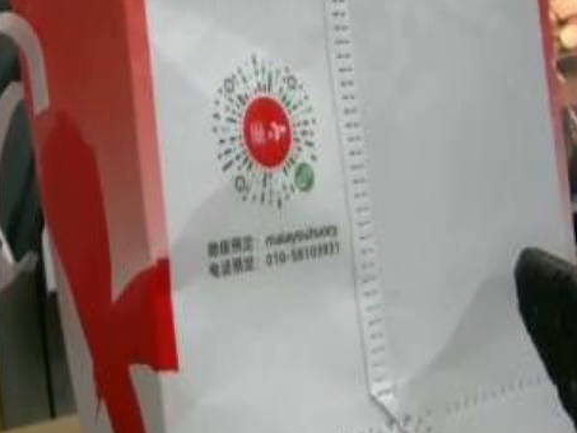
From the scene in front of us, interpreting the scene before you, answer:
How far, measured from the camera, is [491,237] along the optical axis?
11.79 inches

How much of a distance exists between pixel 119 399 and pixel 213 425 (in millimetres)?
60

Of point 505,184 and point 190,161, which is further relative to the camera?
point 505,184

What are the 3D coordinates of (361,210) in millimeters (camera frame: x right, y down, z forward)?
(30, -2, 271)

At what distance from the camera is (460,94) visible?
0.292 metres

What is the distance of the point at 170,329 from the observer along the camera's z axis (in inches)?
9.04

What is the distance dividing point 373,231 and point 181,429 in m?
0.104

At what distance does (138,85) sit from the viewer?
22.3cm

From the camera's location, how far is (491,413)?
0.300m

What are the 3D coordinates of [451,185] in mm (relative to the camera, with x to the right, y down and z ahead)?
(71, -10, 291)

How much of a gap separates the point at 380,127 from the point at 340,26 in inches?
1.45

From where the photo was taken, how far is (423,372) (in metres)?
0.284

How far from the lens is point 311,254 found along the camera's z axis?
0.260 meters

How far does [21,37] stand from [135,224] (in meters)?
0.120

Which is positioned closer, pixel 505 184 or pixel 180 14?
pixel 180 14

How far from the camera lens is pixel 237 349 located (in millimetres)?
243

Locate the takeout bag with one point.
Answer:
[343, 219]
